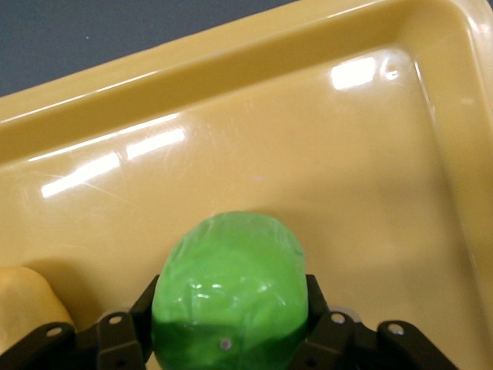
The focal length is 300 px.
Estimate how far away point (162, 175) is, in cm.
17.4
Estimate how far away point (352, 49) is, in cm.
16.5
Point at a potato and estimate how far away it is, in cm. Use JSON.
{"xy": [23, 304], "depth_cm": 14.1}
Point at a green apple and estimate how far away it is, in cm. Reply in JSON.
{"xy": [230, 293], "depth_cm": 11.6}
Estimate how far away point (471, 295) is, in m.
0.171
